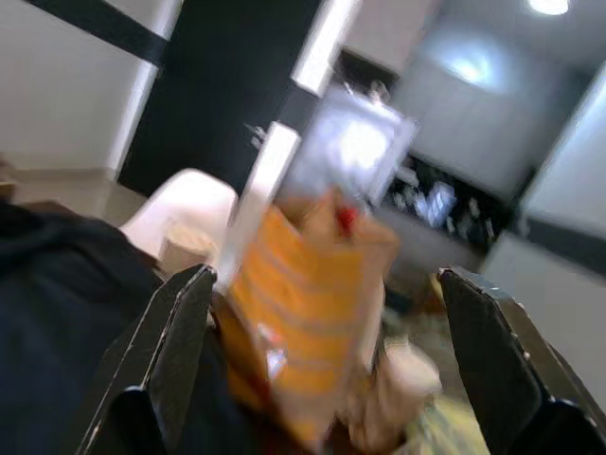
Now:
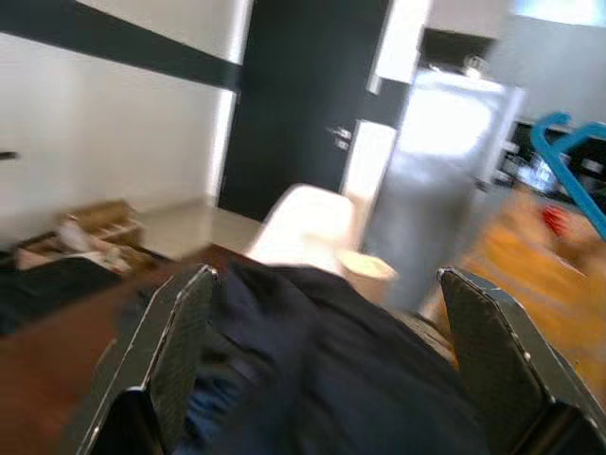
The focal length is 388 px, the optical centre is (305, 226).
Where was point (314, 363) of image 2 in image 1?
out of view
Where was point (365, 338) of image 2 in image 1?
[89, 277]
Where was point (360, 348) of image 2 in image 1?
[71, 280]
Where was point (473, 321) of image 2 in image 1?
on the gripper
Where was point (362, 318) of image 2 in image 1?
[107, 265]
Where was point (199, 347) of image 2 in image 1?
on the gripper
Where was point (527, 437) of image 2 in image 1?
on the gripper
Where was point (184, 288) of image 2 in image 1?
on the gripper
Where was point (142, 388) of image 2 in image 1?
on the gripper
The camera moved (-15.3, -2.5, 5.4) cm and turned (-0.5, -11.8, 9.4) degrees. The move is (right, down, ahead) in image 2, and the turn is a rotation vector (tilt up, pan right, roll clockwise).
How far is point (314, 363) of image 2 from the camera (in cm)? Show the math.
Same point in image 1: out of view, so can't triangulate
Depth by eye ~ 24.3 cm
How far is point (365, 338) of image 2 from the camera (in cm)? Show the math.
Same point in image 1: (89, 277)
Lens distortion: small
Without the rotation = (89, 277) rotated by (0.5, 11.8, -9.4) degrees = (194, 295)
Shift in x = 194 - 365 = -171 px
Pixels from centre = 194 - 305 = -111 px
Depth = (focal length * move right - pixels from centre * move ahead) / shift = (388 * (-15.3) - (-111) * 5.4) / (-171) = (-5936.4 - (-599.4)) / (-171) = -5337 / (-171) = 31.2 cm
